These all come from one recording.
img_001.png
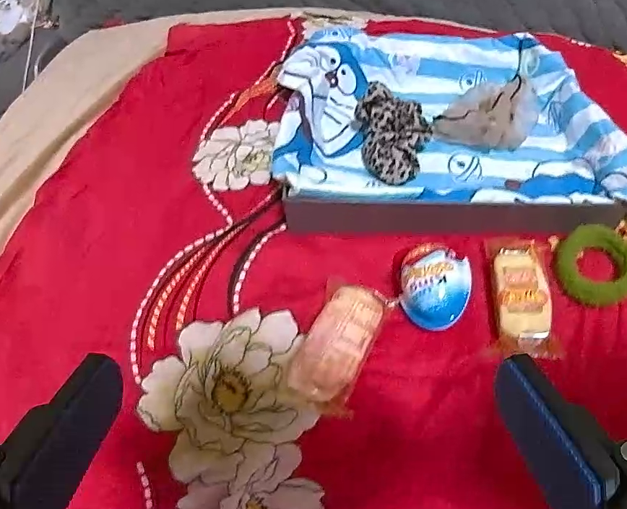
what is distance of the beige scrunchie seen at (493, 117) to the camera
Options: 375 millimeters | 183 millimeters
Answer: 375 millimeters
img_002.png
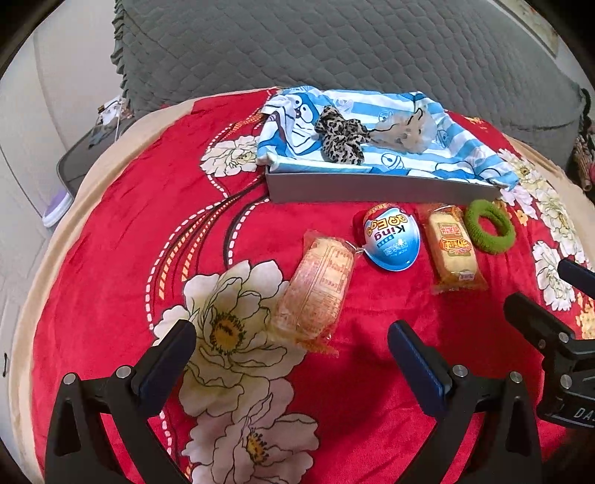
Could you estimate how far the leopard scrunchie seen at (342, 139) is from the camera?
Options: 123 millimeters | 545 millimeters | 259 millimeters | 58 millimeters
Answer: 259 millimeters
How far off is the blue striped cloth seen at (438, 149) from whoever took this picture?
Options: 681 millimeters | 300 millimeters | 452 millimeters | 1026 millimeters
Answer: 300 millimeters
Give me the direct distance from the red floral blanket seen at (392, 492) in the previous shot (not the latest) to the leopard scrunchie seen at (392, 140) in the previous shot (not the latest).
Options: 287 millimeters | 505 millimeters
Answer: 287 millimeters
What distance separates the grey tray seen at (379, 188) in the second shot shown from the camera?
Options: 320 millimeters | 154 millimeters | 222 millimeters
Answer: 222 millimeters
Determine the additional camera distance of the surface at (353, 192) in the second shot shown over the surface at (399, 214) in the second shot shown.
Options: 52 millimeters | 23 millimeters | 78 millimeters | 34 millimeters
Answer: 52 millimeters
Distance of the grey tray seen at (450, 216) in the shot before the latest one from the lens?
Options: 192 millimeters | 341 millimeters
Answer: 341 millimeters
